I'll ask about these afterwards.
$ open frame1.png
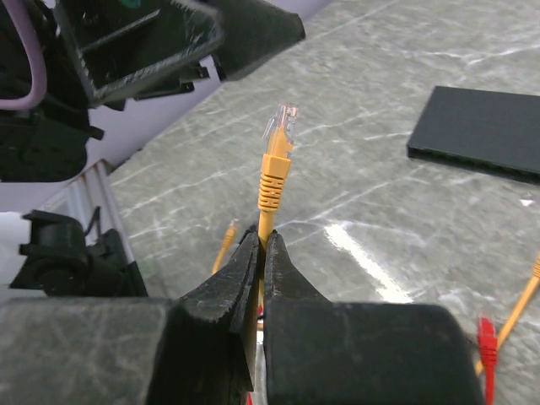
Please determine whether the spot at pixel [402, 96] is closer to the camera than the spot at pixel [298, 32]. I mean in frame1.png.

no

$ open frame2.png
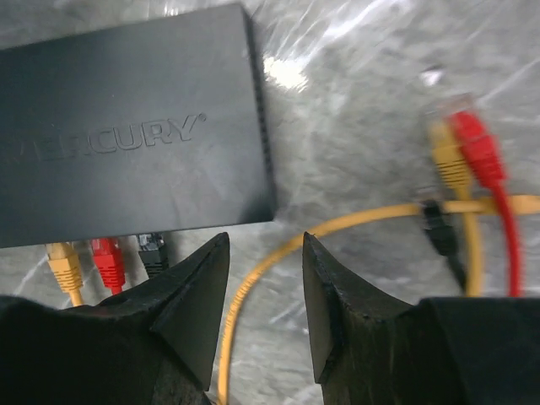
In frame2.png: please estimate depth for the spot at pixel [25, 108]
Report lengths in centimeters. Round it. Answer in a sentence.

The depth is 16 cm.

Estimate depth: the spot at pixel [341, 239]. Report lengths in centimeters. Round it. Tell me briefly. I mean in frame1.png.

Roughly 39 cm.

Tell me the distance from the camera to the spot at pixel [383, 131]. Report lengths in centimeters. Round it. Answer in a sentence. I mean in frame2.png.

It's about 17 cm away.

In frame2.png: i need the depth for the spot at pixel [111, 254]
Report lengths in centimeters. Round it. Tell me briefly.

Close to 19 cm.

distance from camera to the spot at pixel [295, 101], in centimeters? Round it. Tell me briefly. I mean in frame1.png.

Approximately 54 cm.

